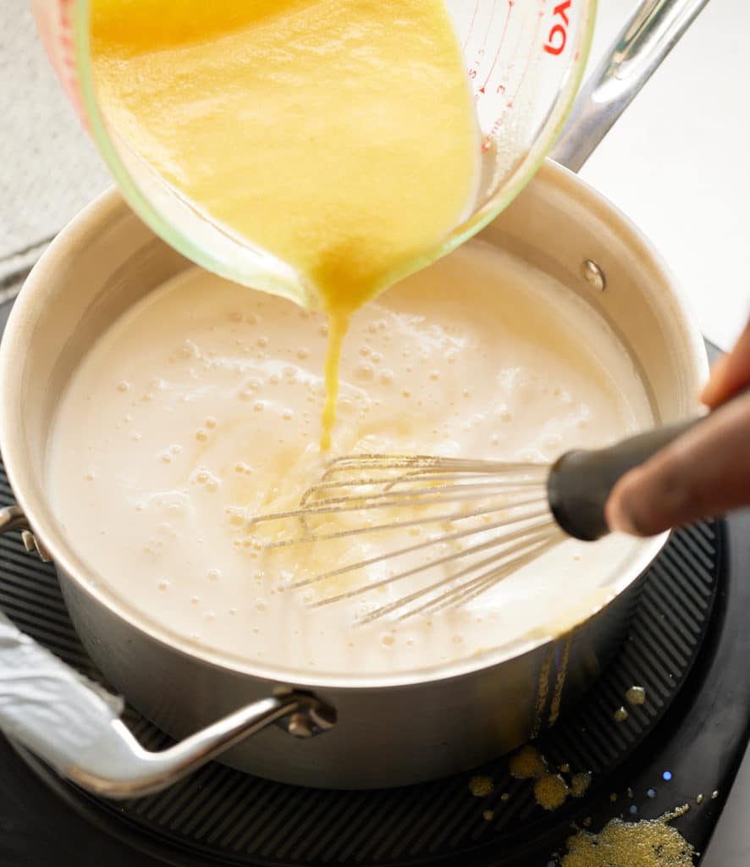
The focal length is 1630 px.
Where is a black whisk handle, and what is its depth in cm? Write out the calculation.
Pixel: (599, 478)
Edges: (554, 515), (702, 418)
Size in the image = √((702 − 554)² + (515 − 418)²) = 177 px
Real size ≈ 5.3 cm
Depth = focal length × real size ÷ size in the image = 1630 × 5.3 ÷ 177 = 48.8 cm
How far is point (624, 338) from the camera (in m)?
0.724
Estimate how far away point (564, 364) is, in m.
0.726
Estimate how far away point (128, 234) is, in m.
0.699
